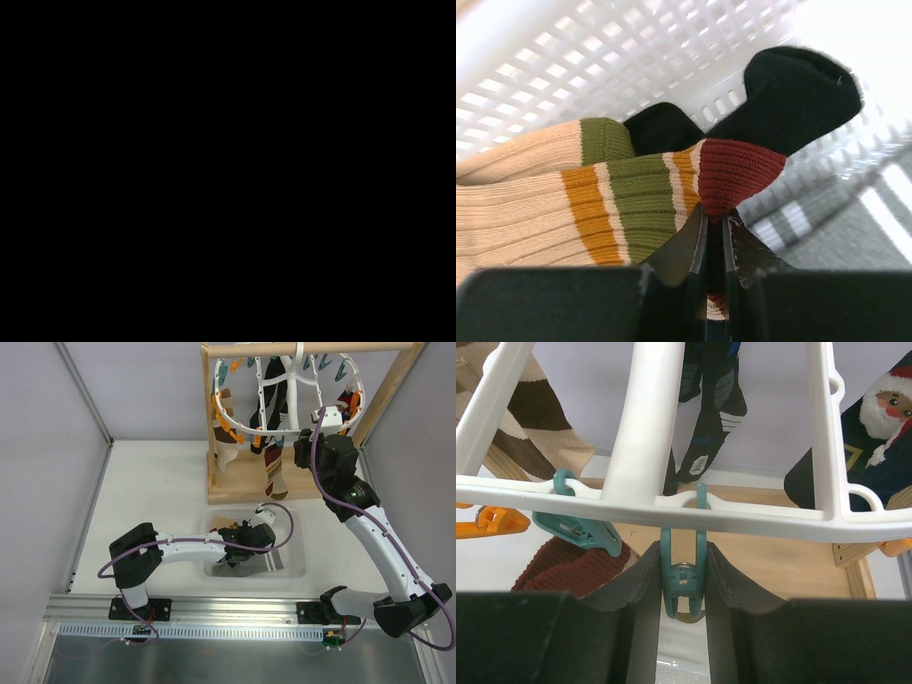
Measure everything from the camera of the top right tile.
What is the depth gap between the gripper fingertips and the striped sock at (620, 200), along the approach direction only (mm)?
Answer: Looks like 15 mm.
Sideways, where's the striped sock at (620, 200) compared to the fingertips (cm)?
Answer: Roughly 4.3 cm to the left for the striped sock at (620, 200).
